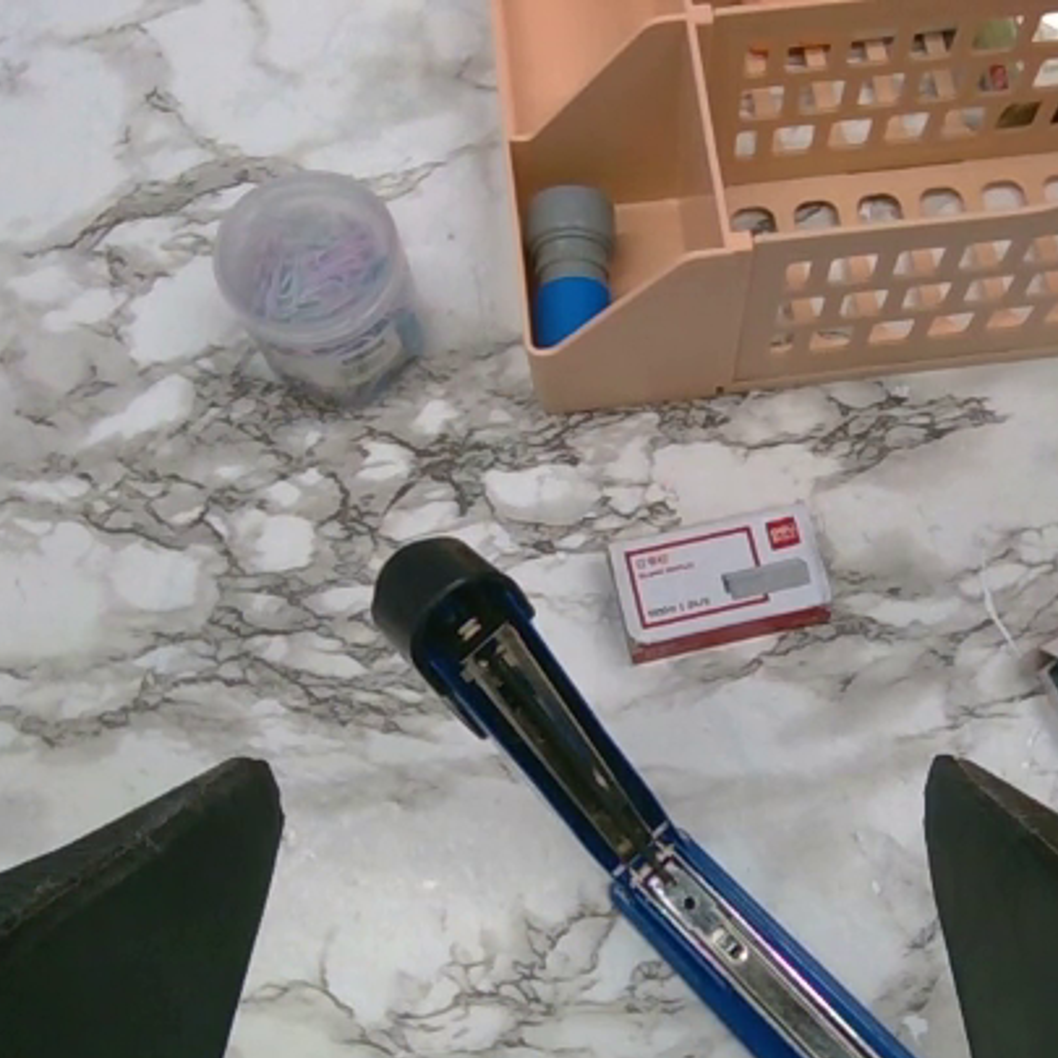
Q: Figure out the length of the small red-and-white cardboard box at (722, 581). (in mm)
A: Maybe 67 mm.
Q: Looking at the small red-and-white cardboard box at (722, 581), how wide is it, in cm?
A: About 4.0 cm, judging by the image.
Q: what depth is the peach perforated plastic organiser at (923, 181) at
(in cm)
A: 42.0 cm from the camera.
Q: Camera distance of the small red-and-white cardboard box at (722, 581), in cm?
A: 37.0 cm, roughly.
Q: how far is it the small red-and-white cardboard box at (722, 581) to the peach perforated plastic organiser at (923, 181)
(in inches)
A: Looks like 7.0 in.
